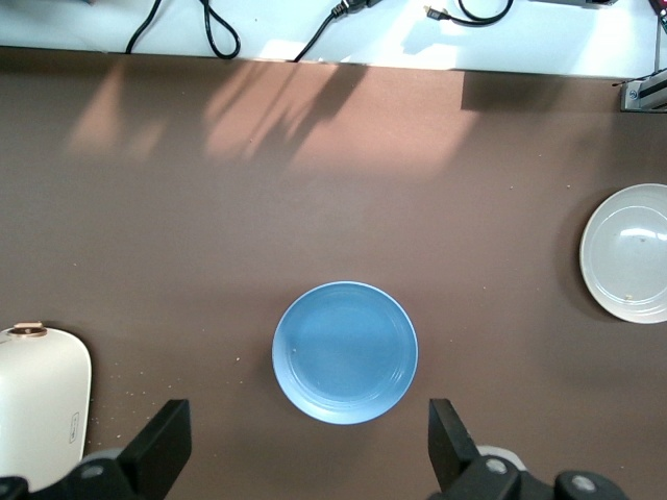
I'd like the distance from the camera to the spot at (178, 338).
Around 22.2 in
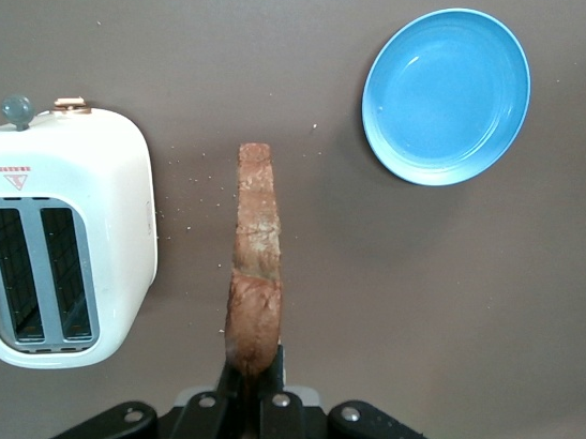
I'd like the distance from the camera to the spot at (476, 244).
Around 22.7 in
